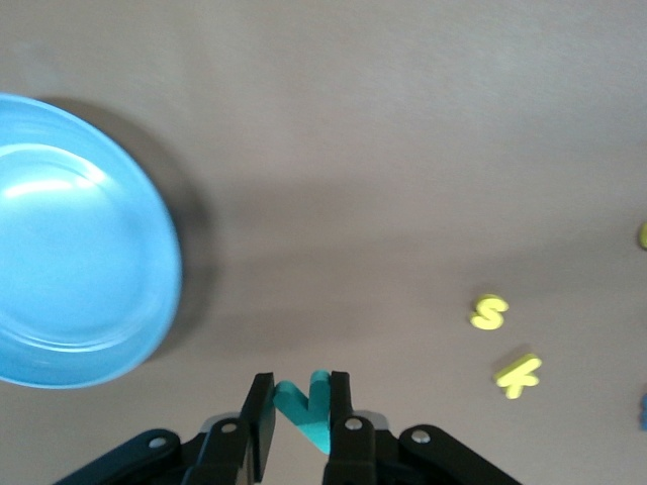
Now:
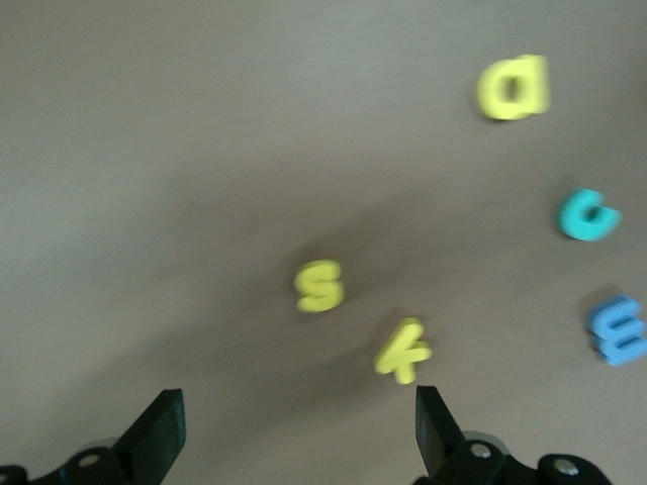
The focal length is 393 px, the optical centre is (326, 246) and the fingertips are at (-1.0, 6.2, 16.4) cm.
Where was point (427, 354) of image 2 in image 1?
[537, 382]
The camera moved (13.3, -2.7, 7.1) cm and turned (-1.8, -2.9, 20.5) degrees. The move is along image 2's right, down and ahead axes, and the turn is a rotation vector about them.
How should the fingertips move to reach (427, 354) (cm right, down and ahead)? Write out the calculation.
In image 1: (537, 382)
Lens distortion: small
Corrected for the turn = (537, 382) rotated by (1.8, 2.9, -20.5) degrees = (595, 285)
Shift in x = 595 - 427 = 168 px
Pixels from centre = 595 - 326 = 269 px
Depth = (focal length * move right - pixels from centre * move ahead) / shift = (393 * 13.3 - 269 * 7.1) / 168 = (5226.9 - 1909.9) / 168 = 3317 / 168 = 19.7 cm
Right of the camera = (x - centre x) * depth / focal length = (427 - 326) * 19.7 / 393 = 5.1 cm
Down from the camera = (y - centre y) * depth / focal length = (354 - 246) * 19.7 / 393 = 5.4 cm
From the fingertips = (right, down, depth) - fingertips = (5.1, 5.4, 19.7) - (-1.0, 6.2, 16.4) = (6.1, -0.8, 3.3) cm
Would the fingertips close on that exact spot? no
